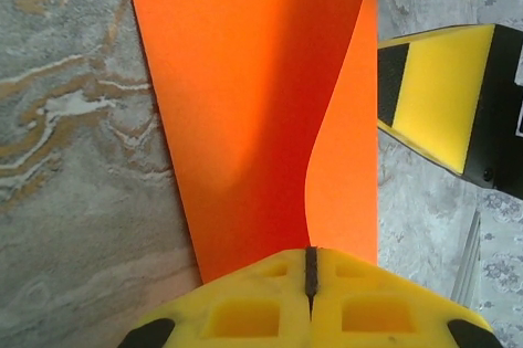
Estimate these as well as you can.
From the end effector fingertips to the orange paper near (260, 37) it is 0.054 meters.
